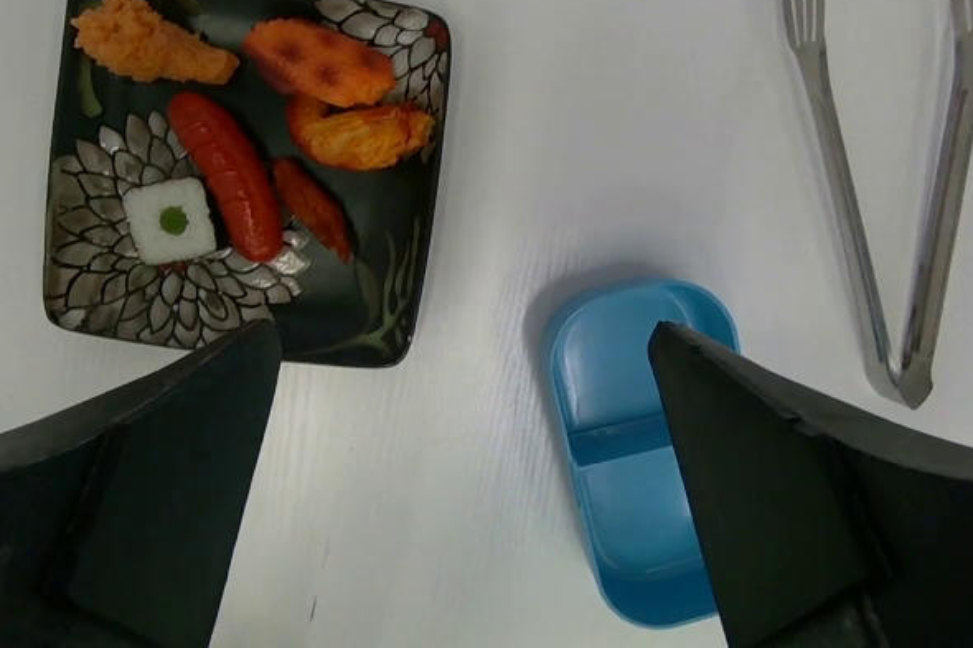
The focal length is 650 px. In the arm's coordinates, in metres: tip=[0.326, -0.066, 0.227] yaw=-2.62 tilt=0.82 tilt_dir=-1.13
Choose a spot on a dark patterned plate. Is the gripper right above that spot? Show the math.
Dark patterned plate: at (340, 314)
Spot straight below the gripper: (440, 274)
Error right in the image ≈ -0.055 m
Error up in the image ≈ -0.021 m
Image right, in the arm's axes = (cos(yaw), sin(yaw)) = (cos(-2.62), sin(-2.62)) = (-0.867, -0.498)
Image up, in the arm's axes = (-sin(yaw), cos(yaw)) = (0.498, -0.867)
Move = error right * image right + error up * image up = -0.055 * (-0.867, -0.498) + (-0.021) * (0.498, -0.867) = (0.037, 0.046) m
Goal = tip + move = (0.326, -0.066) + (0.037, 0.046) = (0.363, -0.020) m
Distance to move = sqrt(0.037^2 + 0.046^2) = 0.059 m
Lined up (within 0.02 m)? 0.059 >= 0.02, so no
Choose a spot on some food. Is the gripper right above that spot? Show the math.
Food: at (124, 33)
Spot straight below the gripper: (440, 274)
Error right in the image ≈ -0.152 m
Error up in the image ≈ 0.117 m
Image right, in the arm's axes = (cos(yaw), sin(yaw)) = (cos(-2.62), sin(-2.62)) = (-0.867, -0.498)
Image up, in the arm's axes = (-sin(yaw), cos(yaw)) = (0.498, -0.867)
Move = error right * image right + error up * image up = -0.152 * (-0.867, -0.498) + 0.117 * (0.498, -0.867) = (0.190, -0.026) m
Goal = tip + move = (0.326, -0.066) + (0.190, -0.026) = (0.516, -0.092) m
Distance to move = sqrt(0.190^2 + (-0.026)^2) = 0.192 m
Lined up (within 0.02 m)? 0.192 >= 0.02, so no
